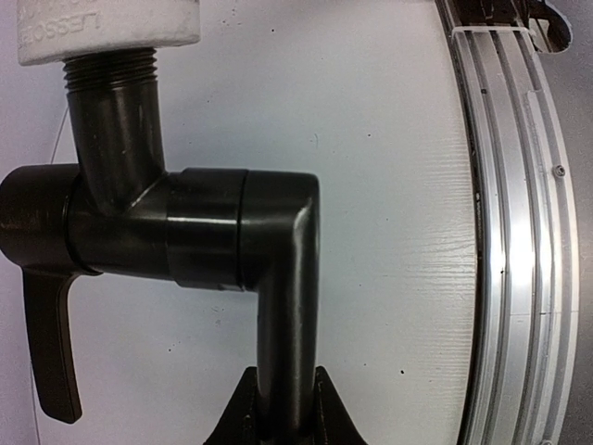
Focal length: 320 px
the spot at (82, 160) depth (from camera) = 0.057 m
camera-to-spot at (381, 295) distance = 0.259 m
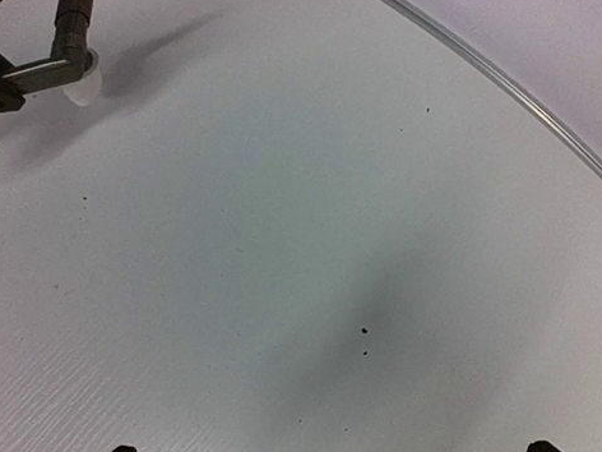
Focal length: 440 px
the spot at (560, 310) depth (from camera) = 0.338 m
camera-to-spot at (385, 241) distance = 0.352 m
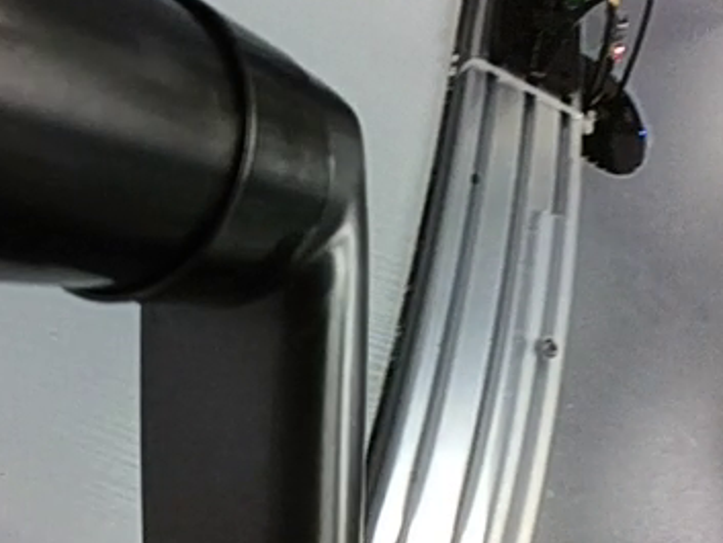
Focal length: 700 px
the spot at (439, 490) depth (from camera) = 0.329 m
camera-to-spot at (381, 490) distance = 0.320 m
